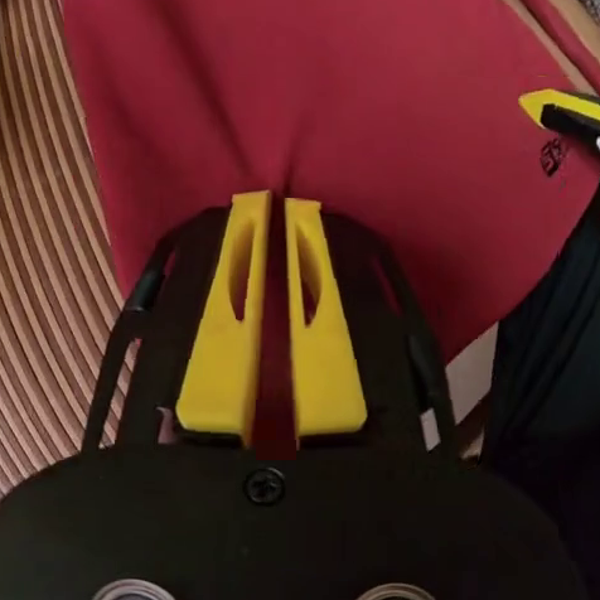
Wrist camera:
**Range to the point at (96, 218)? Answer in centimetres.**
15.5 centimetres

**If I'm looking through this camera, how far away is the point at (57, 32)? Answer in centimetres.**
13.9 centimetres

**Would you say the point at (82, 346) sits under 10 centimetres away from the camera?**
no

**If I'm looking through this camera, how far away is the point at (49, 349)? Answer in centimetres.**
14.6 centimetres

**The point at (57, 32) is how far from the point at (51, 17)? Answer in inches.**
0.6 inches

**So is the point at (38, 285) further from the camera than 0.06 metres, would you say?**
yes

